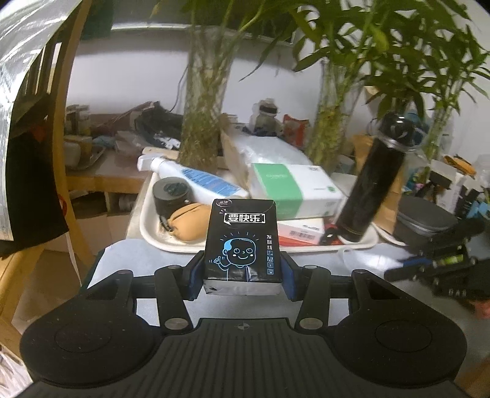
Splitting the image with a vertical line between the lotion bottle located at (196, 177) and the black flask, is the lotion bottle located at (196, 177) in the left or right part? Return JSON.
Answer:
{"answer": "left"}
Pulling a string tight with the lotion bottle located at (196, 177) as the anchor and the black flask as the far end, which way does it stretch in the image, right or left? Return JSON.
Answer:
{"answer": "right"}
If the black flask and the black tissue pack swapped places, would the black flask end up farther from the camera than it is now? Return JSON.
Answer:
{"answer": "no"}
In a nearest-first ordering of the black flask and the black tissue pack by distance from the camera, would placing the black tissue pack second be wrong or correct? Return JSON.
Answer:
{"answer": "wrong"}
Would the cream tray located at (147, 223) get closer to the centre if the camera's view shifted left? Return JSON.
Answer:
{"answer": "yes"}
